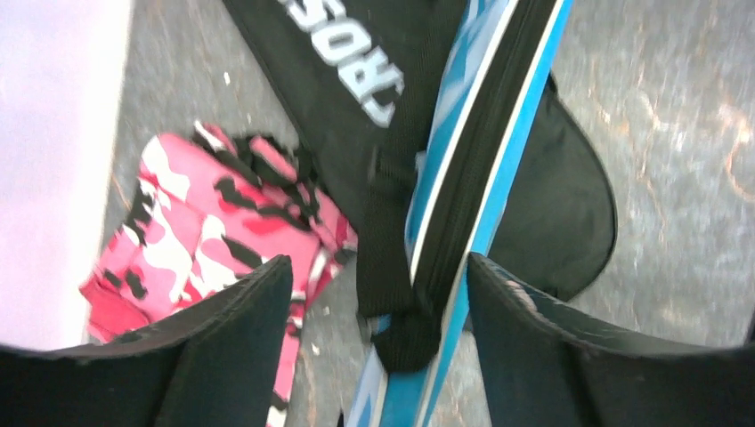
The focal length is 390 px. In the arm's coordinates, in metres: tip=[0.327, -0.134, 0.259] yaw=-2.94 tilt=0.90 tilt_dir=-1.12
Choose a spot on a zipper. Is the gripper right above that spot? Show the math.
Zipper: at (457, 208)
Going straight down, the gripper lands at: (454, 227)
Gap right in the image ≈ 0.029 m
Gap up in the image ≈ 0.021 m
Image right, in the arm's axes = (cos(yaw), sin(yaw)) = (cos(-2.94), sin(-2.94)) = (-0.980, -0.200)
Image up, in the arm's axes = (-sin(yaw), cos(yaw)) = (0.200, -0.980)
Move = gap right × image right + gap up × image up = 0.029 × (-0.980, -0.200) + 0.021 × (0.200, -0.980) = (-0.024, -0.026) m
New position = tip + move = (0.327, -0.134) + (-0.024, -0.026) = (0.303, -0.160) m
Distance to move = √((-0.024)² + (-0.026)²) = 0.035 m
Lined up (within 0.02 m)? 0.035 ≥ 0.02, so no
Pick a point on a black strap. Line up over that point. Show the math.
Black strap: at (407, 342)
Going straight down, the gripper lands at: (454, 227)
Gap right in the image ≈ 0.010 m (measured parallel to the ground, though from here the point appears left of the landing spot)
Gap up in the image ≈ -0.032 m
Image right, in the arm's axes = (cos(yaw), sin(yaw)) = (cos(-2.94), sin(-2.94)) = (-0.980, -0.200)
Image up, in the arm's axes = (-sin(yaw), cos(yaw)) = (0.200, -0.980)
Move = gap right × image right + gap up × image up = 0.010 × (-0.980, -0.200) + (-0.032) × (0.200, -0.980) = (-0.016, 0.029) m
New position = tip + move = (0.327, -0.134) + (-0.016, 0.029) = (0.311, -0.105) m
Distance to move = √((-0.016)² + 0.029²) = 0.033 m
Already lined up (within 0.02 m)? 0.033 ≥ 0.02, so no
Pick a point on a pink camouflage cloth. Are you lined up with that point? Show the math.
Pink camouflage cloth: at (231, 208)
Going straight down, the gripper lands at: (454, 227)
Gap right in the image ≈ -0.216 m
Gap up in the image ≈ 0.021 m
Image right, in the arm's axes = (cos(yaw), sin(yaw)) = (cos(-2.94), sin(-2.94)) = (-0.980, -0.200)
Image up, in the arm's axes = (-sin(yaw), cos(yaw)) = (0.200, -0.980)
Move = gap right × image right + gap up × image up = -0.216 × (-0.980, -0.200) + 0.021 × (0.200, -0.980) = (0.216, 0.023) m
New position = tip + move = (0.327, -0.134) + (0.216, 0.023) = (0.543, -0.111) m
Distance to move = √(0.216² + 0.023²) = 0.217 m
Lined up (within 0.02 m)? 0.217 ≥ 0.02, so no
